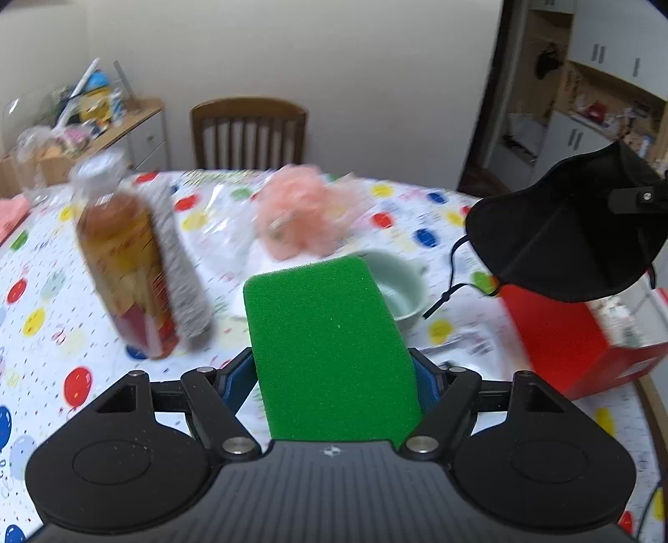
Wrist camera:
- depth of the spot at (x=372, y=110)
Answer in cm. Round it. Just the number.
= 104
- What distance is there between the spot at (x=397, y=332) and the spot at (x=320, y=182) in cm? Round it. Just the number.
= 25
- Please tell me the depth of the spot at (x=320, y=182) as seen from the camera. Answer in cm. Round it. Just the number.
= 34
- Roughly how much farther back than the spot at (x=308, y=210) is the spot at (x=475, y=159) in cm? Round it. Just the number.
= 239
